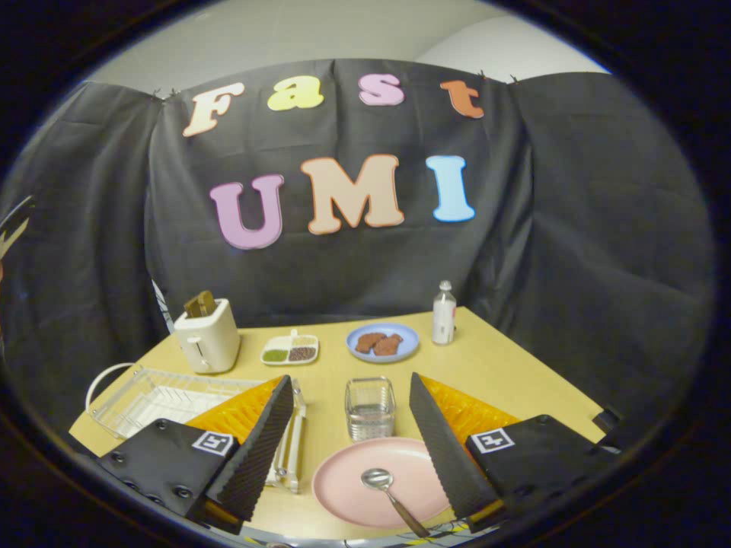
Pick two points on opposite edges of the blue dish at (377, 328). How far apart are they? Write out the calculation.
Actual size ≈ 19.9 cm
Edges: (346, 342), (419, 342)
Size in the image = 419 - 346 = 73 px
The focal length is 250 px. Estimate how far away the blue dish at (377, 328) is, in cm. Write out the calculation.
Depth = focal length × actual size / size in the image = 250 × 19.9 / 73 = 68.2 cm
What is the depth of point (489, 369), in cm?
50.4
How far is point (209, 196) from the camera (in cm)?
79.0
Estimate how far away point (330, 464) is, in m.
0.277
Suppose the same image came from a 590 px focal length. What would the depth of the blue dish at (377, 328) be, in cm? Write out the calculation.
Depth = focal length × actual size / size in the image = 590 × 19.9 / 73 = 160.8 cm
